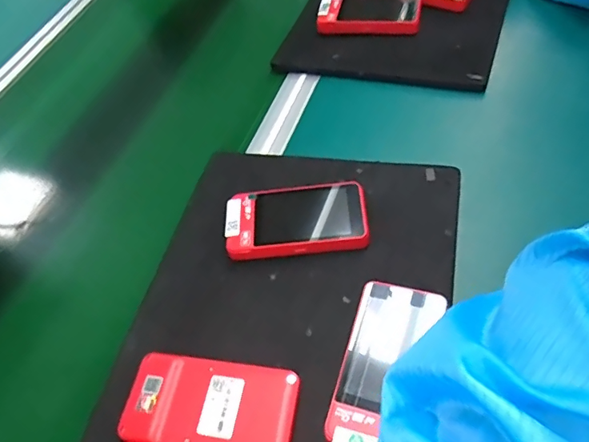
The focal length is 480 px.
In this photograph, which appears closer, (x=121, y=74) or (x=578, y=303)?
(x=578, y=303)

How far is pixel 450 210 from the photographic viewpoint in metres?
0.414

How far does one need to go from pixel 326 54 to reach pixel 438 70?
130mm

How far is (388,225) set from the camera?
1.354 ft

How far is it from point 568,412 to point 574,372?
22mm

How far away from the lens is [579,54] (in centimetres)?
50.8

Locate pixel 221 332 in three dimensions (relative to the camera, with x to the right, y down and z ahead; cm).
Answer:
(-5.8, 8.8, 38.0)

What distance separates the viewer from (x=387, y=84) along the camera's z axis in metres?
0.534

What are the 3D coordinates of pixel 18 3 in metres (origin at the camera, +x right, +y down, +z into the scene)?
(-1.093, -0.861, 1.901)

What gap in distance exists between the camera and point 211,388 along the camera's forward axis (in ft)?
1.101

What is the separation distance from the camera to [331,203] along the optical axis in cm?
42.4

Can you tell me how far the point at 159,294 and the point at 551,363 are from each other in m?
0.292

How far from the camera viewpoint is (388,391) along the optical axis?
300 millimetres

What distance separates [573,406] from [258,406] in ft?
0.617

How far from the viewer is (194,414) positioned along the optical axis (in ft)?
1.074

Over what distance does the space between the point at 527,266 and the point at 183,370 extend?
247 mm

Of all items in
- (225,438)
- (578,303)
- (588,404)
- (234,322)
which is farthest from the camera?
(234,322)

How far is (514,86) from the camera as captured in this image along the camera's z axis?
1.661 ft

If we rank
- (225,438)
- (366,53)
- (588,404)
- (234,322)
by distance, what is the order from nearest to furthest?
(588,404), (225,438), (234,322), (366,53)

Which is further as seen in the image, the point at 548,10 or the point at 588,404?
the point at 548,10

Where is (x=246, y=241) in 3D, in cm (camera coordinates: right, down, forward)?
(-4.1, 1.7, 40.2)

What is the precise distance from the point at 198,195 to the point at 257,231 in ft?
0.288
